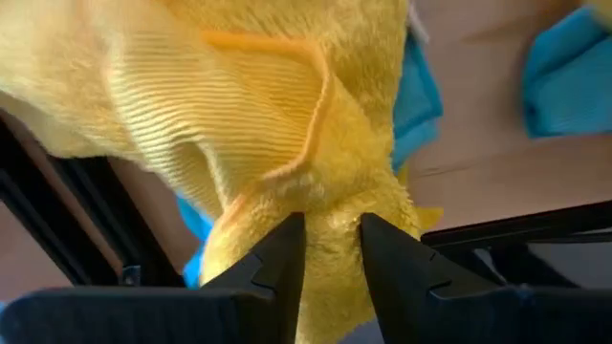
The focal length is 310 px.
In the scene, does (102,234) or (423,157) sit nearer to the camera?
(423,157)

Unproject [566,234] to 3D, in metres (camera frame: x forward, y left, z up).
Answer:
(0.208, -0.175, -0.041)

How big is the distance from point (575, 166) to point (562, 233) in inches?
2.02

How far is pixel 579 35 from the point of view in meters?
0.14

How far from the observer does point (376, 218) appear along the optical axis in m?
0.10

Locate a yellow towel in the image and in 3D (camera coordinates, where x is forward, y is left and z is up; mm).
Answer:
[259,125], at (99, 16, 16)

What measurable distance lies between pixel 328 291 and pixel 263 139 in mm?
53

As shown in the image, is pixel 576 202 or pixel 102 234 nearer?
pixel 576 202

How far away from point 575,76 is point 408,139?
0.278 ft

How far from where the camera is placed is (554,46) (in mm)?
149

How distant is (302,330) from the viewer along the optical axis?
10.5 cm

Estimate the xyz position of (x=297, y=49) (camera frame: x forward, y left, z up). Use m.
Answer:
(0.108, 0.004, 0.044)

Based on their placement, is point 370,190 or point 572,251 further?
point 572,251

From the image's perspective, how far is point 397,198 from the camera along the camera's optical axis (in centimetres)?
10.7

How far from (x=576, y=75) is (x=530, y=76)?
1.8 centimetres

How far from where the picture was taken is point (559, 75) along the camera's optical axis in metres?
0.15

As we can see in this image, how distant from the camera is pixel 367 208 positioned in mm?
102

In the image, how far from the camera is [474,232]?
215mm
